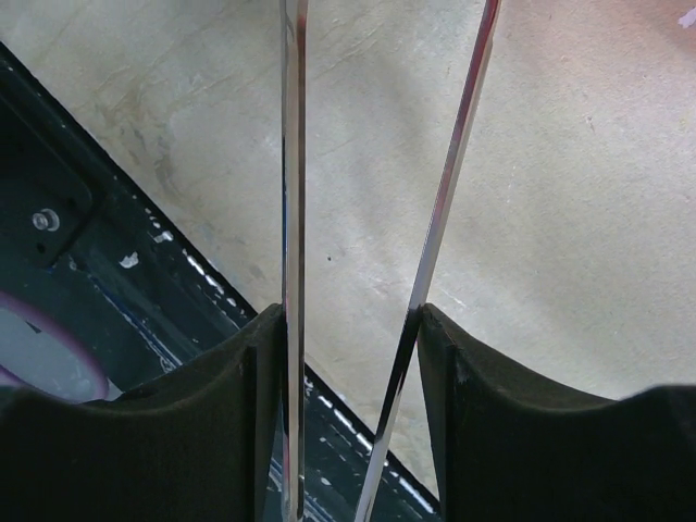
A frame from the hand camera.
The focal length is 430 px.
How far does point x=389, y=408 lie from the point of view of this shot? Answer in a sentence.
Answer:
I'd estimate 23.7 cm.
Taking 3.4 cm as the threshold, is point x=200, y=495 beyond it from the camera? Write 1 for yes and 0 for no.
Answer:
1
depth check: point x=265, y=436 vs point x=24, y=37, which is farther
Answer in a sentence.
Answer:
Point x=24, y=37 is the farther one.
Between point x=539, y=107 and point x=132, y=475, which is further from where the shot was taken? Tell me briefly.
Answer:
point x=539, y=107
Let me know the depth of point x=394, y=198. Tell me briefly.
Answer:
20.5 cm, roughly.
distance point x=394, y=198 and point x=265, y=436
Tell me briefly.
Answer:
Looks like 12.9 cm.
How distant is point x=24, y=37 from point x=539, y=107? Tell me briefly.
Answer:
Best guess: 26.5 cm.
